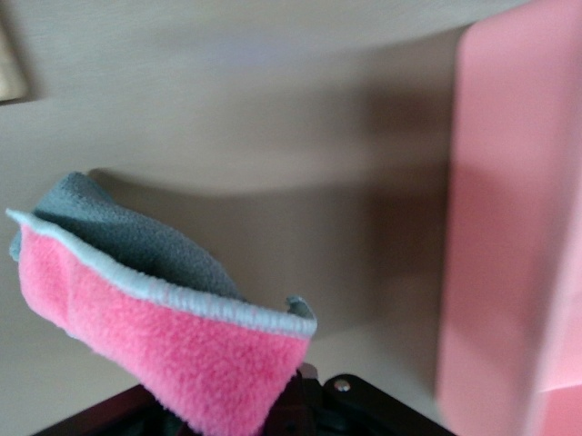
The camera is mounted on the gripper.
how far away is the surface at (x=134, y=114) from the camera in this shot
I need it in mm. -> 186 mm
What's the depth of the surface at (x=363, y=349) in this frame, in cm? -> 26.6 cm
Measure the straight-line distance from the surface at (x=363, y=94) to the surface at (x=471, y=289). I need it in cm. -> 13.7 cm
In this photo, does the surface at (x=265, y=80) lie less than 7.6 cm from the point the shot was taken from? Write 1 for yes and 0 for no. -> 0
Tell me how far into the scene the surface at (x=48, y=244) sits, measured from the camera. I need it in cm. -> 13.5 cm
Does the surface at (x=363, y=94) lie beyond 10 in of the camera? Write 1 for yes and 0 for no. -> 0
